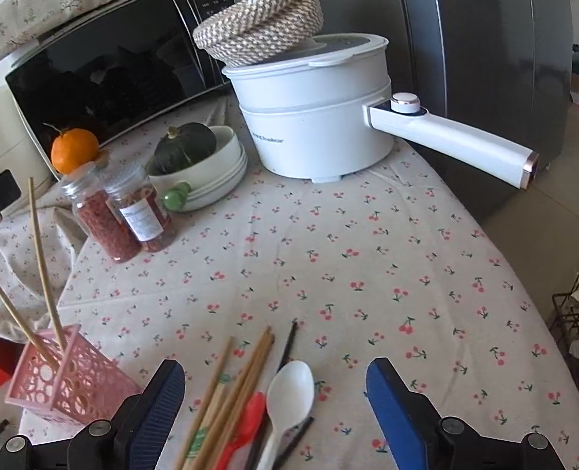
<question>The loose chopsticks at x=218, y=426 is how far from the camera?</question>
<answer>The depth is 21.3cm.</answer>
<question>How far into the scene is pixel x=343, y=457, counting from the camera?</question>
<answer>I'd say 18.3cm.</answer>
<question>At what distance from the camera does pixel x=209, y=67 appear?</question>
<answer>The depth is 54.5cm.</answer>
